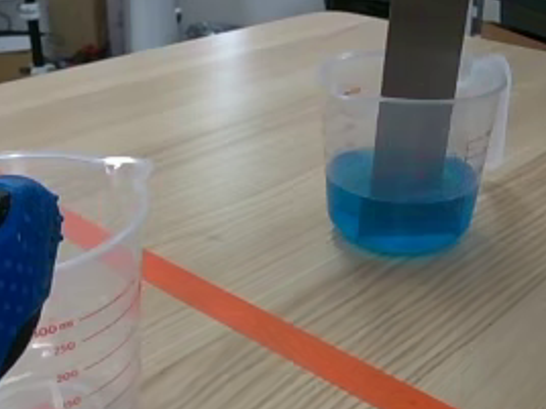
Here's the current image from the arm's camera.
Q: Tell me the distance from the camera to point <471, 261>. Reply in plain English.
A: The photo places point <471, 261> at a depth of 40.2 centimeters.
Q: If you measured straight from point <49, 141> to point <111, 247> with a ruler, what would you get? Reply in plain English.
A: Straight-line distance, point <49, 141> to point <111, 247>: 33.9 centimeters.
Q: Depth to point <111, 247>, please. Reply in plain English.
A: From the viewpoint of this photo, point <111, 247> is 22.9 centimeters away.
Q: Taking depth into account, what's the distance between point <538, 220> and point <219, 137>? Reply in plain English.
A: Point <219, 137> lies at a distance from point <538, 220> of about 22.6 centimeters.
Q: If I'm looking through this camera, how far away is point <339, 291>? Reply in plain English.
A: Point <339, 291> has a depth from the camera of 37.4 centimeters.
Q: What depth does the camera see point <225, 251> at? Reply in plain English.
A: Relative to the camera, point <225, 251> sits at a depth of 40.9 centimeters.
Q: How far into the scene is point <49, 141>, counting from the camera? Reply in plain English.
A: The z-distance from the camera to point <49, 141> is 54.7 centimeters.
